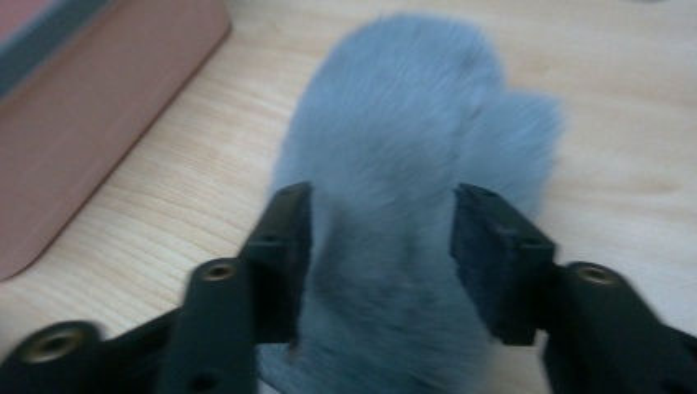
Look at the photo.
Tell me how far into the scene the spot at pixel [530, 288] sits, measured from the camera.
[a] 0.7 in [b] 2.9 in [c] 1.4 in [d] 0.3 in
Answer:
b
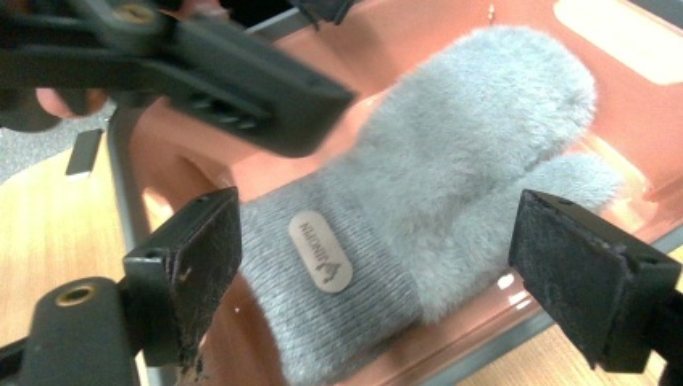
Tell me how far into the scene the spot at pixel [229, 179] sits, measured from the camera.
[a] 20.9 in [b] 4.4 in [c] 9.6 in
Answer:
c
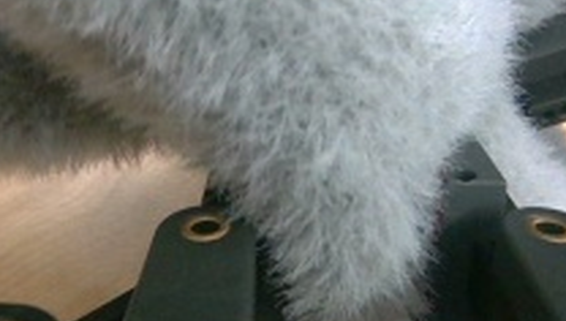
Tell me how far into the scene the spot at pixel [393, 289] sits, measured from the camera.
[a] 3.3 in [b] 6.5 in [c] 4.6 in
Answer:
a
